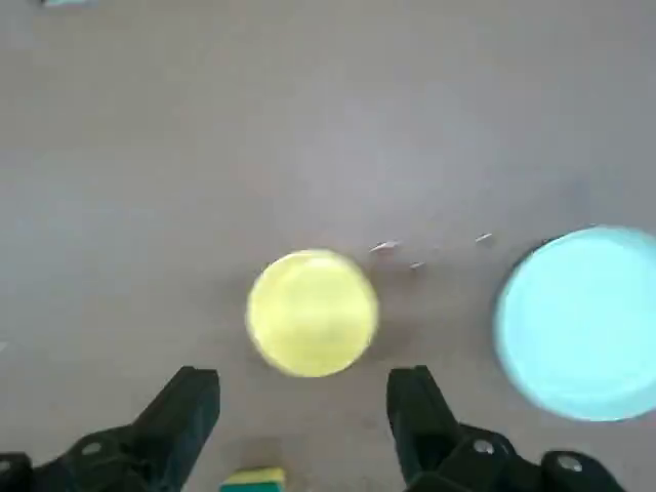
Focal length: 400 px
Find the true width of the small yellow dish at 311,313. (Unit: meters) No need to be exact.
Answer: 0.12 m
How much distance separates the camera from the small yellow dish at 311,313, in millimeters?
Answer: 408 mm
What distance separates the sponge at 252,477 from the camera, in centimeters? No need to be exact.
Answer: 42 cm
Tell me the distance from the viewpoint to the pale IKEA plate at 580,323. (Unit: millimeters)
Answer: 383 mm
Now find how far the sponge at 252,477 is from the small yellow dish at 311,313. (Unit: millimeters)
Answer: 189 mm
